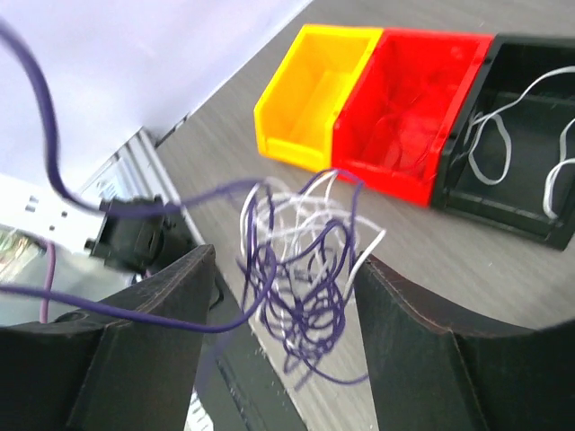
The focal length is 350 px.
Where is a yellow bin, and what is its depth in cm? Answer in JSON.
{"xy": [296, 112], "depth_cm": 51.1}
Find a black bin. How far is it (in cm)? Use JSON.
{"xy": [509, 206], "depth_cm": 31.7}
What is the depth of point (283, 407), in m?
0.380
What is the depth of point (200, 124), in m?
0.613
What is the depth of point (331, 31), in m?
0.450
